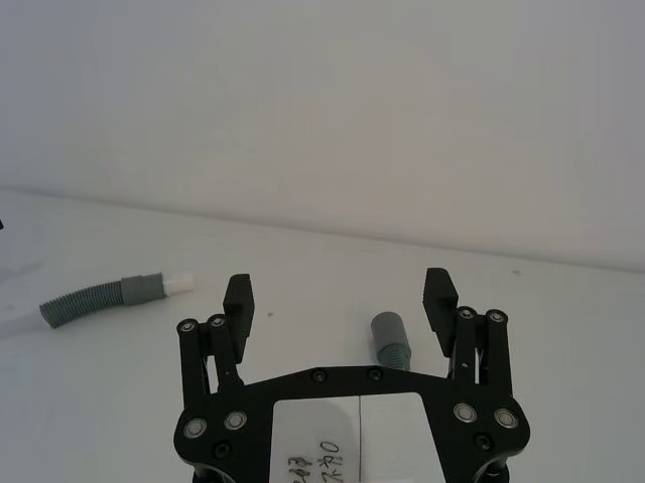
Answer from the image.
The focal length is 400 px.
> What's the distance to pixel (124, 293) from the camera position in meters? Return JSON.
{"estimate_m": 0.353}
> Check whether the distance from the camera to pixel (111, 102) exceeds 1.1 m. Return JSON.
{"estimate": false}
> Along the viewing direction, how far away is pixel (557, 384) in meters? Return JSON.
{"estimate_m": 0.313}
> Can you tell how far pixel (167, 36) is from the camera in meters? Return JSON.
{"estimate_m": 0.402}
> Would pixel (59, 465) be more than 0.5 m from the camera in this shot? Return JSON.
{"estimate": false}
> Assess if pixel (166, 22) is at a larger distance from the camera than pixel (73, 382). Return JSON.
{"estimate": true}
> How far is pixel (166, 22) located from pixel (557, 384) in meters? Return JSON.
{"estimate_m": 0.488}
